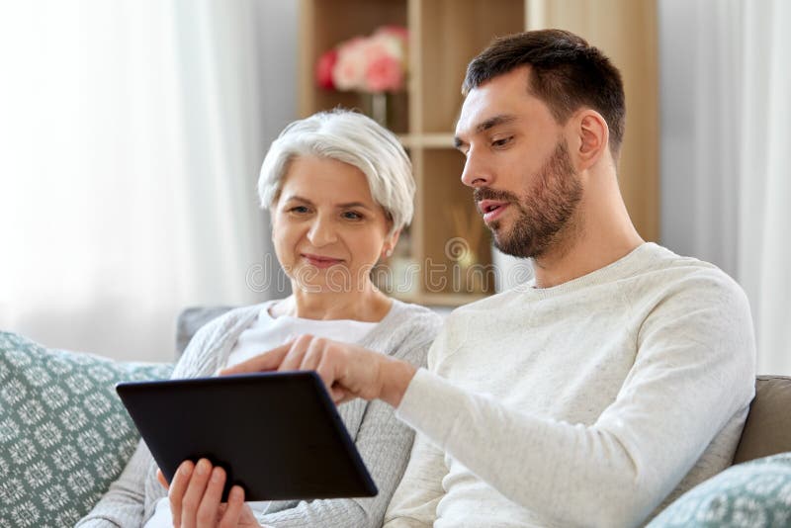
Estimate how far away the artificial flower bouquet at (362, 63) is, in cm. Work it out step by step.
Opposite edges: (316, 64), (407, 64)
True span ≈ 15.2 cm
Span in pixels = 407 - 316 = 91 px
Focal length ≈ 1570 px
Depth = focal length * true span / span in pixels = 1570 * 15.2 / 91 = 262.2 cm
